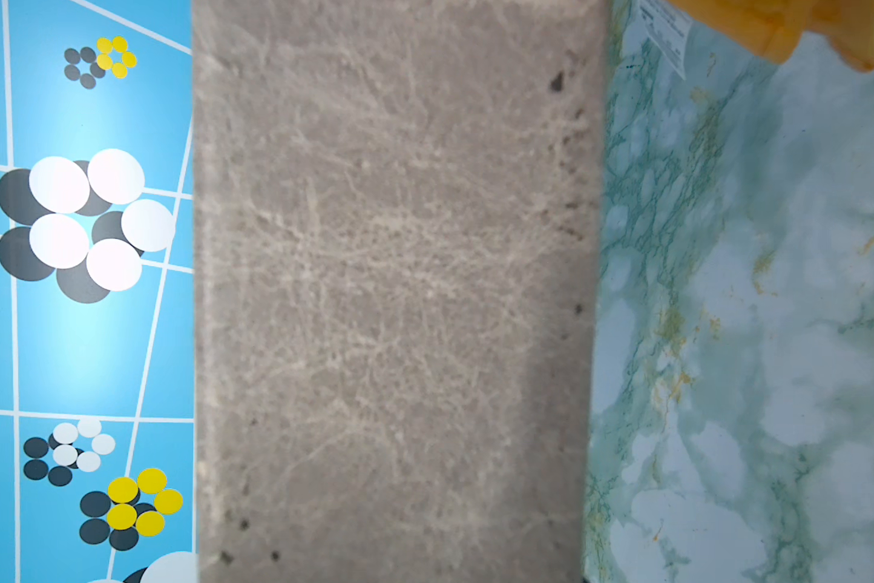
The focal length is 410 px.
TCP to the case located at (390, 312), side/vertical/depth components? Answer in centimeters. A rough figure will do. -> 0 right; 6 up; 1 back
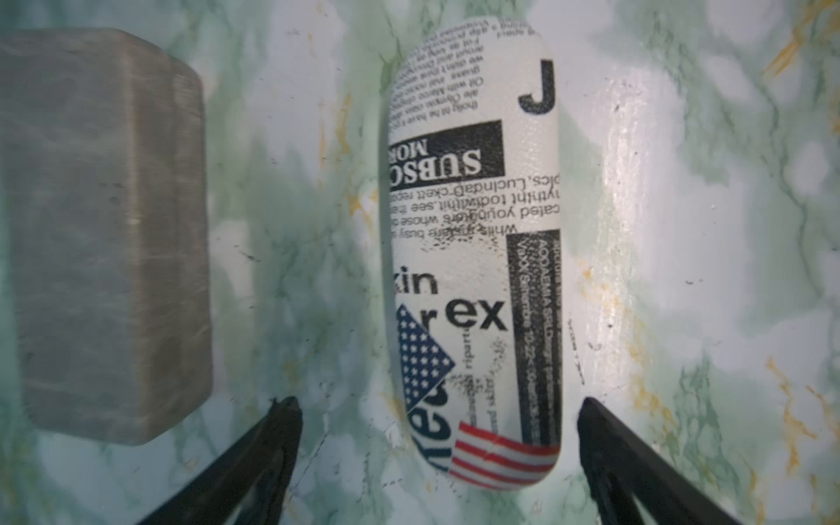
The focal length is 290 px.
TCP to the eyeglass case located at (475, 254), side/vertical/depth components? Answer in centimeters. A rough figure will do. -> 1 right; 4 up; 2 forward
